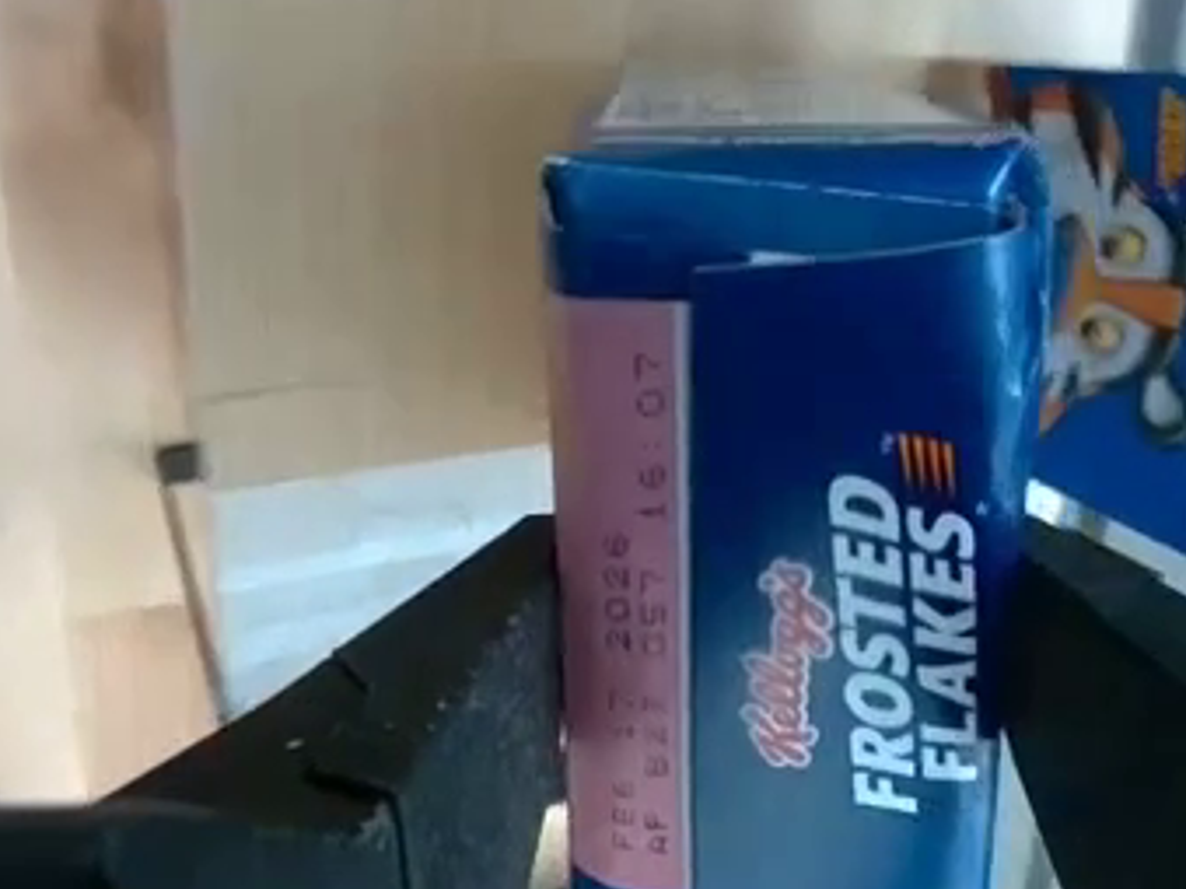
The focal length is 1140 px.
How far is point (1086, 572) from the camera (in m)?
0.091
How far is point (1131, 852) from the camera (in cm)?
7.8
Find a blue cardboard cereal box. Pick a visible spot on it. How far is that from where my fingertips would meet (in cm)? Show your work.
Where the fingertips would meet: at (808, 573), depth ≈ 10.9 cm
Blue cardboard cereal box: at (788, 516), depth ≈ 8.9 cm
Ahead = object depth - fingertip depth = 8.9 - 10.9 = -2.0 cm
Right of the fingertips ≈ -0.3 cm
Down from the fingertips ≈ -0.8 cm
Distance = √(ahead² + right² + down²) = √((-2.0)² + (-0.3)² + (-0.8)²) = 2.2 cm
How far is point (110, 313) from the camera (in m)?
0.304
